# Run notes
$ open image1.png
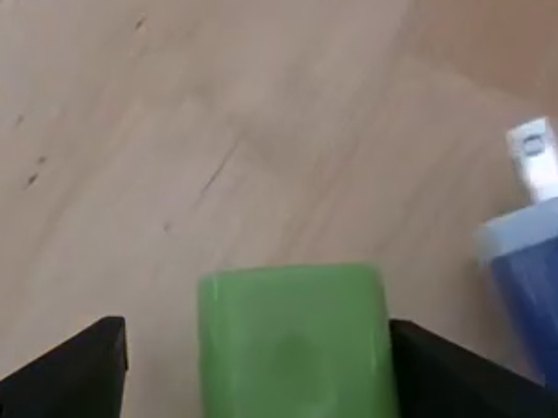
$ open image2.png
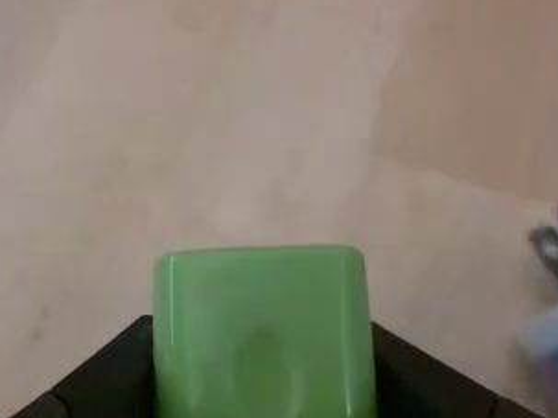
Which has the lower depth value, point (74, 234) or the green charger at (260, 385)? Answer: The green charger at (260, 385).
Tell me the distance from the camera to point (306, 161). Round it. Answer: Approx. 15 cm.
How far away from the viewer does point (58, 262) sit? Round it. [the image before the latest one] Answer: Approx. 13 cm.
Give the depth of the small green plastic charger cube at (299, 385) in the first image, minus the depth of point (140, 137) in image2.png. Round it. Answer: -6 cm.
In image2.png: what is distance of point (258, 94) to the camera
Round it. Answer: Approx. 16 cm.
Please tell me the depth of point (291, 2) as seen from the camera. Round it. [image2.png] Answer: Approx. 17 cm.
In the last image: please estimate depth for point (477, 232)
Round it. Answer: Approx. 14 cm.
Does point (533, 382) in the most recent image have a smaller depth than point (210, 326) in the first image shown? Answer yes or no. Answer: No.
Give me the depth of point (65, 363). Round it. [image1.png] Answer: Approx. 8 cm.
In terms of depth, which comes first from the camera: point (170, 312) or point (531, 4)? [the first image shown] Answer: Point (170, 312).
